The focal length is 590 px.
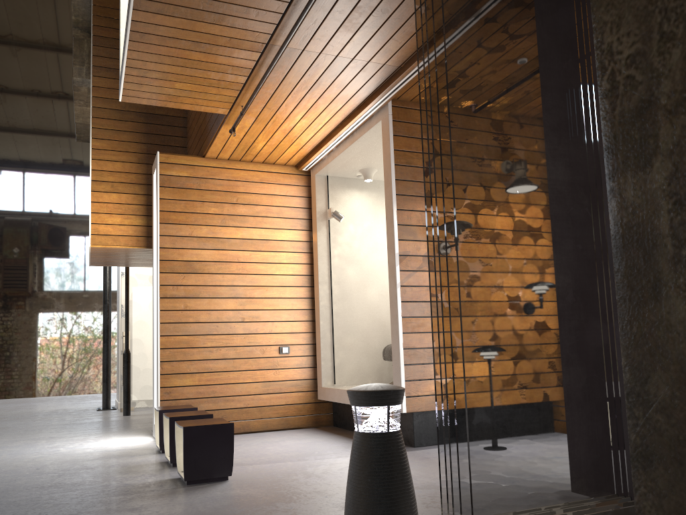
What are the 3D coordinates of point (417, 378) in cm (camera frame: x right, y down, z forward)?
(63, 78, 504)

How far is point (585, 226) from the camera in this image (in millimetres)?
2709

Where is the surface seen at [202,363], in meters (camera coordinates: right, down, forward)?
(-1.51, 0.81, 6.36)

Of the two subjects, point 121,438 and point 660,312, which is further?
point 121,438

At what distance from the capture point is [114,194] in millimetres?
7336

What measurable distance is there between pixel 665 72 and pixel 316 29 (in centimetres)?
387

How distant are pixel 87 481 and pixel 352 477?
99.2 inches

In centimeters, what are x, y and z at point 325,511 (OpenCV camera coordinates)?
(-10, 120, 318)

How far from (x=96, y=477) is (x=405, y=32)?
3.90 metres

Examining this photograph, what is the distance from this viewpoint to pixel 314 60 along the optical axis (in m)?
4.55

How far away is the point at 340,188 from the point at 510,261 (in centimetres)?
471

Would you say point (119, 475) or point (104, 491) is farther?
point (119, 475)

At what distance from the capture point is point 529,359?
98.5 inches

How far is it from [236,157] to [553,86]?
452 cm

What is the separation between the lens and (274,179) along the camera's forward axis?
693cm

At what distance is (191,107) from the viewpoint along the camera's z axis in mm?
5295

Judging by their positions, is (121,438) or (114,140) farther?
(114,140)

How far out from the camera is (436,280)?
8.43 ft

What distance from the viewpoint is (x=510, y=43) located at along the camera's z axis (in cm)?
266

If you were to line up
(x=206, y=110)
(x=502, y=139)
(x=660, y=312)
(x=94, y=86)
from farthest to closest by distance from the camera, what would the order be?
(x=94, y=86), (x=206, y=110), (x=502, y=139), (x=660, y=312)

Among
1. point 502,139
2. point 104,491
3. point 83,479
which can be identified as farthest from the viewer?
point 83,479

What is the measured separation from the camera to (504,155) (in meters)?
2.57

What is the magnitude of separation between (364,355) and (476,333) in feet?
15.0
